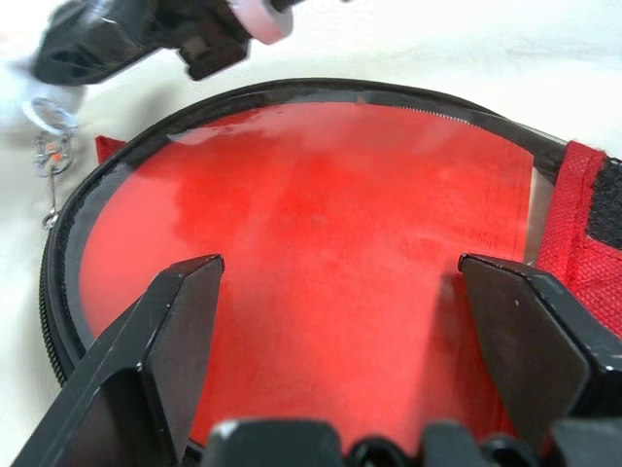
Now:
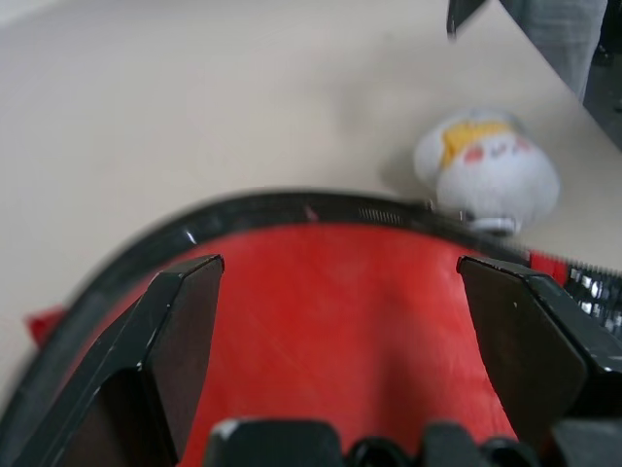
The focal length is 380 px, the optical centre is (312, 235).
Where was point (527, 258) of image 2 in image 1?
[562, 144]
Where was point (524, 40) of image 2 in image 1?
out of view
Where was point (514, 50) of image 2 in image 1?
out of view
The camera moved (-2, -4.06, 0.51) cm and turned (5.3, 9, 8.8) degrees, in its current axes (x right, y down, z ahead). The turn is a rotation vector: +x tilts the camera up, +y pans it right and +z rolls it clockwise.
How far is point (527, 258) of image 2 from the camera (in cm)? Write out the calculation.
Same point in image 1: (562, 144)
Lens distortion: small
With the camera's turn undone = (562, 144) rotated by (-5.3, -9, -8.8) degrees = (468, 157)
Disparity in y = 157 - 258 = -101 px
Pixels from centre = 157 - 235 = -78 px
Depth = (focal length * move down - pixels from centre * move ahead) / disparity = (380 * (-4.06) - (-78) * 0.51) / (-101) = (-1542.8 - (-39.78)) / (-101) = -1503.02 / (-101) = 14.9 cm
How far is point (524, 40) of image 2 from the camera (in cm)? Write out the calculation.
Same point in image 1: out of view, so can't triangulate
Estimated depth ~ 34.1 cm
